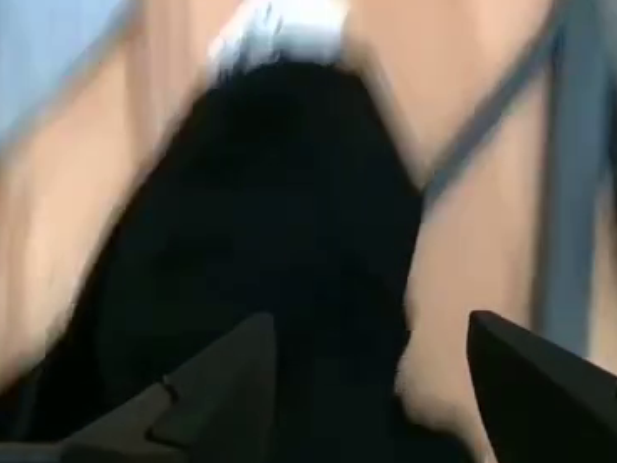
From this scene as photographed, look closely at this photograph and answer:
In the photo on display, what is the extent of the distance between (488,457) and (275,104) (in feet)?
0.464

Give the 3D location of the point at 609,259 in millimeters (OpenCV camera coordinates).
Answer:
(115, 11, 205)

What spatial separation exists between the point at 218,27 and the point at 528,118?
0.413 feet

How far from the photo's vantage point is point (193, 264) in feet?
0.529

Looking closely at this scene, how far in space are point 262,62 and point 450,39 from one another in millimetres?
82

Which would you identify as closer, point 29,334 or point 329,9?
point 29,334

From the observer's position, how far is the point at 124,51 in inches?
7.77

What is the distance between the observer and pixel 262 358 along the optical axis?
0.296 ft

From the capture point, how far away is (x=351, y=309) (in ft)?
0.546

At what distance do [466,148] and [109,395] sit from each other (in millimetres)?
148

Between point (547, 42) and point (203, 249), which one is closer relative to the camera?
point (203, 249)

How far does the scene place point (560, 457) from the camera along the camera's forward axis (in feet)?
0.235

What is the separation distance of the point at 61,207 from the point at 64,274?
0.023 meters

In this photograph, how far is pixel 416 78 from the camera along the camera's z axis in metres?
0.212

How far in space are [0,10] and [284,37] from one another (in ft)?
0.325

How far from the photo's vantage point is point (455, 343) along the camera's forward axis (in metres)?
0.196

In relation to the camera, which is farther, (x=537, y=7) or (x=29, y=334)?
(x=537, y=7)

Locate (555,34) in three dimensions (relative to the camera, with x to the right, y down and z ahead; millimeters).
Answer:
(99, -79, 215)

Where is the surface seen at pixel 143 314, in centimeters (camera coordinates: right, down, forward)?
(-4.7, 2.4, 15.5)

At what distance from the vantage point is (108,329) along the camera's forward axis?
0.505ft

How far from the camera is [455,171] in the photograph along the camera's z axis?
0.203 m
